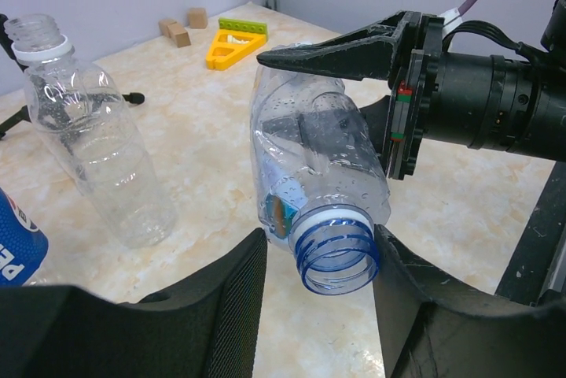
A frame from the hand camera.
<question>Do you disagree or agree: the gripper isn't to the right of the logo at column 28, row 224 in the wrist camera image.</question>
<answer>Disagree</answer>
<question>Which half of the frame is the better place to drop a tool that must not touch the logo at column 28, row 224, left or right?</question>
<answer>Right</answer>
